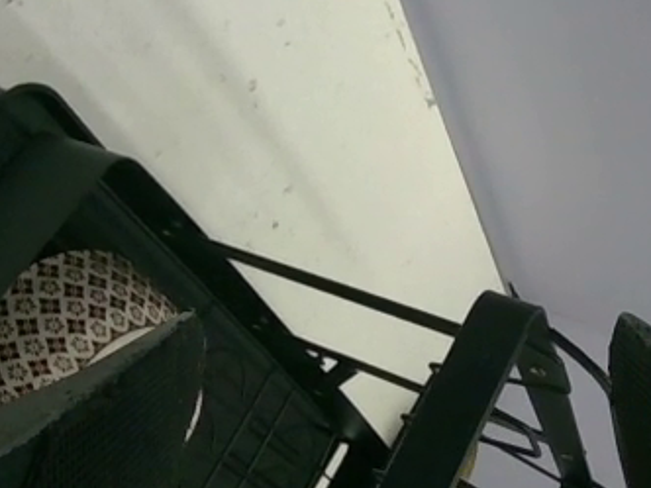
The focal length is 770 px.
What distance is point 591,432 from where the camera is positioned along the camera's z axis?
980 mm

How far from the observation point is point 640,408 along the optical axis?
0.116m

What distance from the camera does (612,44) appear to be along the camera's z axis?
1.792ft

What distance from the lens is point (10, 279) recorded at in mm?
289

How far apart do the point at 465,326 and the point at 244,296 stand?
229 mm

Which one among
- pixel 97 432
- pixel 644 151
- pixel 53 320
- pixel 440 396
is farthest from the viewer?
pixel 644 151

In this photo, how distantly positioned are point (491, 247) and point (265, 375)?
1.616 ft

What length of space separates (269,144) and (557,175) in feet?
1.108

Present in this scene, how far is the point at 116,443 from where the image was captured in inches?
4.54

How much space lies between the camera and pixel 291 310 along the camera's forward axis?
24.14 inches

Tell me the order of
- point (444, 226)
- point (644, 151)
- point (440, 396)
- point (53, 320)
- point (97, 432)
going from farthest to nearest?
point (444, 226)
point (644, 151)
point (53, 320)
point (440, 396)
point (97, 432)

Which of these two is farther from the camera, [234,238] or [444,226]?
[444,226]

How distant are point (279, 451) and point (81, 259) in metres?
0.295

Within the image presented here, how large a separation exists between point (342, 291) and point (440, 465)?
12.2 centimetres

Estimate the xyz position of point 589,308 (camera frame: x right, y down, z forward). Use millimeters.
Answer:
(349, 86, 975)

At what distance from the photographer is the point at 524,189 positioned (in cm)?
80.0

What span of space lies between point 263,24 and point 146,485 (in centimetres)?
41.3

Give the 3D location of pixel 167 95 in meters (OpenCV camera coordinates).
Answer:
(-0.089, -0.085, 0.455)

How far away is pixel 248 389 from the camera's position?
0.543 metres

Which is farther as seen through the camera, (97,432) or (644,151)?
(644,151)

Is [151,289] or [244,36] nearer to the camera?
[151,289]

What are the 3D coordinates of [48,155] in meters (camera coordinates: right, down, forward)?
(-0.109, -0.035, 0.323)

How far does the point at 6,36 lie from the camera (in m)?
0.371
